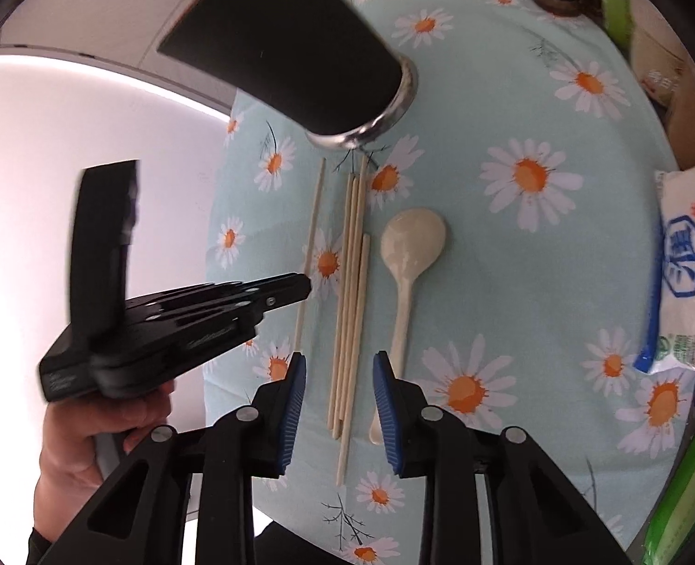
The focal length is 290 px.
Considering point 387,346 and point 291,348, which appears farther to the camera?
point 291,348

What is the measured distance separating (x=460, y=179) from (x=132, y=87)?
170.5 cm

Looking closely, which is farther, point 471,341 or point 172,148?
point 172,148

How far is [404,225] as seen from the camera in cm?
17.2

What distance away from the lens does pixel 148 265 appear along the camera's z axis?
1.12 meters

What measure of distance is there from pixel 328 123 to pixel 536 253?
0.17m

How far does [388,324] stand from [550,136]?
0.16 meters

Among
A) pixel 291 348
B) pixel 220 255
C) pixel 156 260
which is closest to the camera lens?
pixel 291 348

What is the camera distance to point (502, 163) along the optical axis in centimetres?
14.4

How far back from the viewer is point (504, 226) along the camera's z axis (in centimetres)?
14.3

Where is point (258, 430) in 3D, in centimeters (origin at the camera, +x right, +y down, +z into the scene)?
(-2.6, 4.4, 7.3)

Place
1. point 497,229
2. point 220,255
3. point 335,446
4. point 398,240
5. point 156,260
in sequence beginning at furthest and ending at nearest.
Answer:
point 156,260
point 220,255
point 335,446
point 398,240
point 497,229

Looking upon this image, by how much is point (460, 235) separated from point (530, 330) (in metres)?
0.07

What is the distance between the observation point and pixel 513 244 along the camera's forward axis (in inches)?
5.50

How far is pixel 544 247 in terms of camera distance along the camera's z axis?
129 millimetres

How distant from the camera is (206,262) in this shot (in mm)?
330

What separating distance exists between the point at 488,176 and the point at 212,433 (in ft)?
0.60

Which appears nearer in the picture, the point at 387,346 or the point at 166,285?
the point at 387,346

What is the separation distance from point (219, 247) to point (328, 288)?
17.5cm

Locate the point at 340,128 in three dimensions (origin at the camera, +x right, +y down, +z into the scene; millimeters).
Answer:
(-5, -120, 199)

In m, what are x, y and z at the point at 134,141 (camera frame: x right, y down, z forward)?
(-1.050, -0.718, 0.990)

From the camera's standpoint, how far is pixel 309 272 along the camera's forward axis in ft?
0.74

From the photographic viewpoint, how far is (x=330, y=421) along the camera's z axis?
0.20 meters
